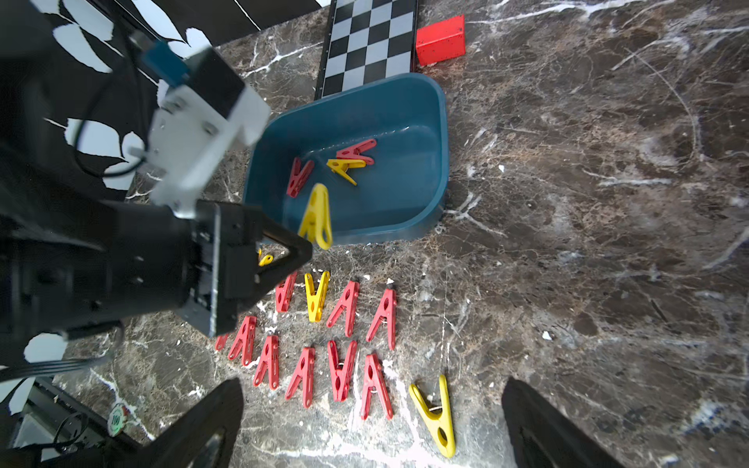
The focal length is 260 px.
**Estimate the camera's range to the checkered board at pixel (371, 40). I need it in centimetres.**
37 cm

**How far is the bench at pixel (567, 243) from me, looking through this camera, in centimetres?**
24 cm

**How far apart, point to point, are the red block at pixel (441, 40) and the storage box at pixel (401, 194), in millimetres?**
186 mm

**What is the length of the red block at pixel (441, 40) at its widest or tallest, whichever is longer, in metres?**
0.06 m

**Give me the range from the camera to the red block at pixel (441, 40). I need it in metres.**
0.32 m

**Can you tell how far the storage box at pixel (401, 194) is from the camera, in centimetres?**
31 cm

